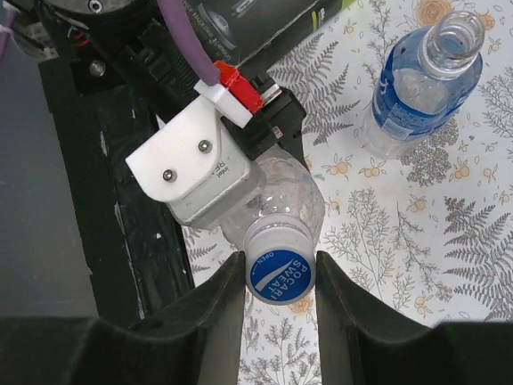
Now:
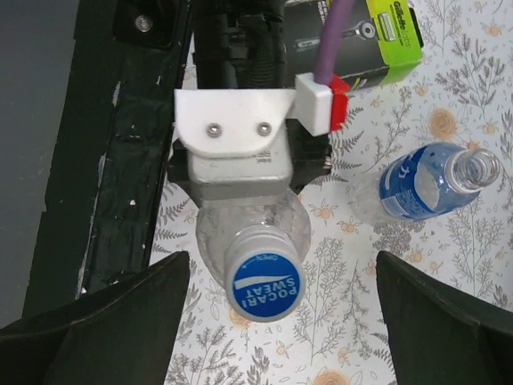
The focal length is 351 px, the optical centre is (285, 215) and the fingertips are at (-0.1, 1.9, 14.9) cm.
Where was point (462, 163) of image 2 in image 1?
[433, 44]
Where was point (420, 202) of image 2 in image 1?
[413, 111]
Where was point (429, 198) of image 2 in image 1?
[421, 102]
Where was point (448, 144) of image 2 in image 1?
[418, 30]
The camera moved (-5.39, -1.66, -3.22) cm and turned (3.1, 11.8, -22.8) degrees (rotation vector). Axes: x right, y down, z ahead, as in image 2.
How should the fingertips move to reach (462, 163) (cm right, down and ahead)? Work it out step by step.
In image 1: (433, 44)
Lens distortion: small
Without the rotation = (433, 44) rotated by (-3.1, -11.8, 22.8) degrees = (398, 128)
Disparity in x = 398 - 462 = -64 px
Pixels from centre = 398 - 285 = 113 px
Depth = (focal length * move right - pixels from centre * move ahead) / disparity = (351 * (-5.39) - 113 * (-3.22)) / (-64) = (-1891.89 - (-363.86)) / (-64) = -1528.03 / (-64) = 23.9 cm
Right of the camera ~ 12.2 cm
Down from the camera ~ -3.5 cm
Offset = (right, down, depth) - fingertips = (12.2, -3.5, 23.9) - (-0.1, 1.9, 14.9) = (12.3, -5.4, 9.0) cm
If I closed now, would that point be between the fingertips? no
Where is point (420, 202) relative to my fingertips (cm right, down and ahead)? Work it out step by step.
In image 1: (413, 111)
Lens distortion: small
Without the rotation = (413, 111) rotated by (-3.1, -11.8, 22.8) degrees = (361, 176)
Disparity in x = 361 - 420 = -59 px
Pixels from centre = 361 - 285 = 76 px
Depth = (focal length * move right - pixels from centre * move ahead) / disparity = (351 * (-5.39) - 76 * (-3.22)) / (-59) = (-1891.89 - (-244.72)) / (-59) = -1647.17 / (-59) = 27.9 cm
Right of the camera = (x - centre x) * depth / focal length = (420 - 285) * 27.9 / 351 = 10.7 cm
Down from the camera = (y - centre y) * depth / focal length = (202 - 215) * 27.9 / 351 = -1.0 cm
Offset = (right, down, depth) - fingertips = (10.7, -1.0, 27.9) - (-0.1, 1.9, 14.9) = (10.8, -2.9, 13.0) cm
If I closed now, would that point be between the fingertips? no
